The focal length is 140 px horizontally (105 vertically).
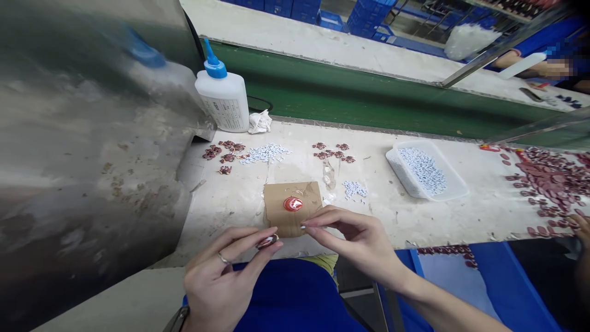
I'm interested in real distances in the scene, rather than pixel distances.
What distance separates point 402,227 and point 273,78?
673 mm

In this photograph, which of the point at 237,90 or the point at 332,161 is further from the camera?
the point at 332,161

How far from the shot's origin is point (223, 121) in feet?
0.980

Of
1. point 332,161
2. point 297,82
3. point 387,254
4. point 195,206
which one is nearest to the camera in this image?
point 387,254

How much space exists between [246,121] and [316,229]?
31.1 cm

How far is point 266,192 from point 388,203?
0.312 meters

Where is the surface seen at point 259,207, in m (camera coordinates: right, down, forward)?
(-0.067, 0.110, 0.297)

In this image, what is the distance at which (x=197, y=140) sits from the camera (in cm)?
33.0

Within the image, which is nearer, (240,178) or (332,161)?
(240,178)

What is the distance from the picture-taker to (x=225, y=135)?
0.349 m

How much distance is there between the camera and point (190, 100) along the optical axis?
22.3 cm

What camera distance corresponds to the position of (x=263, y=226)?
0.927 feet

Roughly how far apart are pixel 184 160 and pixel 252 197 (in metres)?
0.177

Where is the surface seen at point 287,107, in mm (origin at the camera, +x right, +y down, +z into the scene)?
(-13, -237, 434)

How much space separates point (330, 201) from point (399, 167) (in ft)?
0.775

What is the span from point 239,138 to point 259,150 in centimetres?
6.8

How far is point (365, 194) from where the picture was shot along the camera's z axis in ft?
1.174

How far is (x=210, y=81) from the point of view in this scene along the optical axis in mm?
209

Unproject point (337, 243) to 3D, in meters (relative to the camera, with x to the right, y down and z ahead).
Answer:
(0.052, 0.113, 0.160)

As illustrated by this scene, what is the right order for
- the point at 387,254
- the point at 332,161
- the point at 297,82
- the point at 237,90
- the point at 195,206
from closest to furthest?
1. the point at 387,254
2. the point at 237,90
3. the point at 195,206
4. the point at 332,161
5. the point at 297,82

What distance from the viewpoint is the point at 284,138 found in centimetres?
38.0

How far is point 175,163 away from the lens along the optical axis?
0.205 meters

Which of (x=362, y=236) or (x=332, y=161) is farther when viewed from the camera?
(x=332, y=161)
